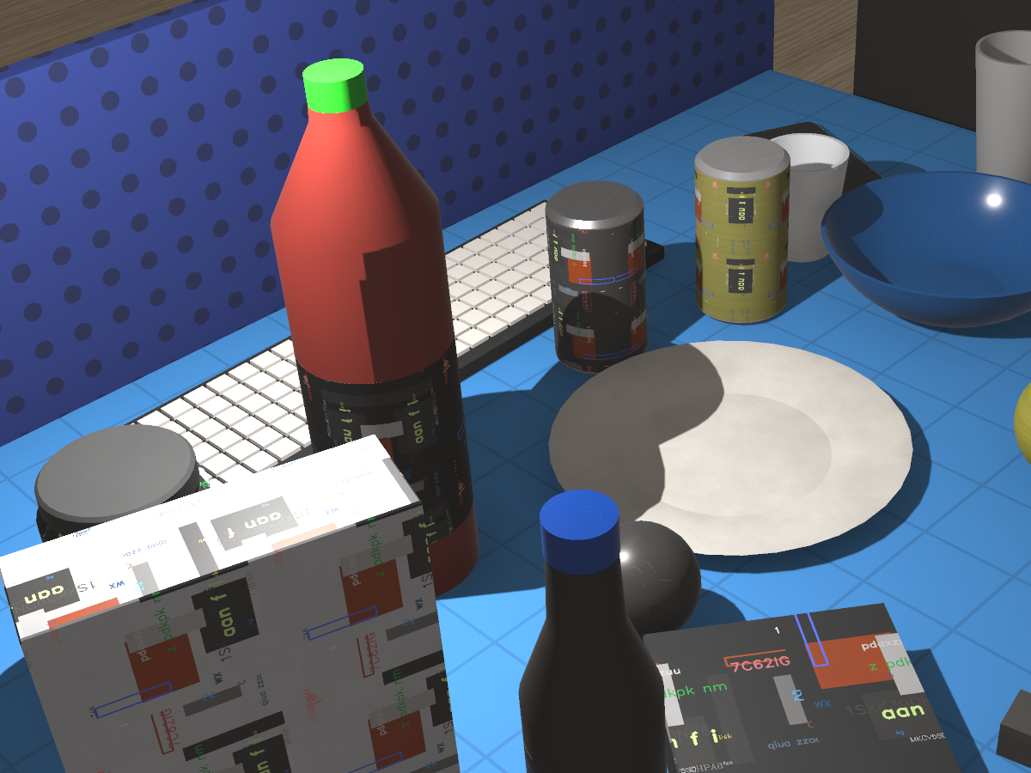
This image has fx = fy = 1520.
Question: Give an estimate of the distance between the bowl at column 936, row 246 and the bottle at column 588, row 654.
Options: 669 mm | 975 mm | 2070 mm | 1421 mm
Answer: 669 mm

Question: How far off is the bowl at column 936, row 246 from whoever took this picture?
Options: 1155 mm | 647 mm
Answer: 1155 mm

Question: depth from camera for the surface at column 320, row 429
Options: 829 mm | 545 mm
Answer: 829 mm

